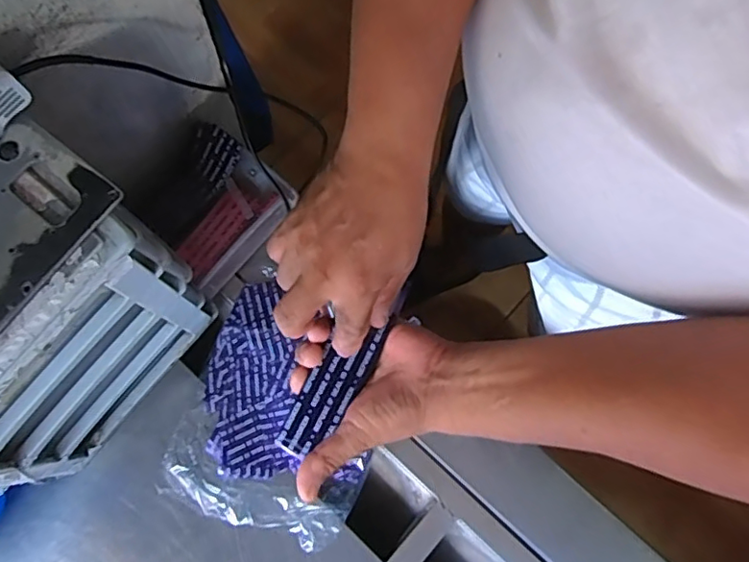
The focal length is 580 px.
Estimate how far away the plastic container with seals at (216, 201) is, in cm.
60.7
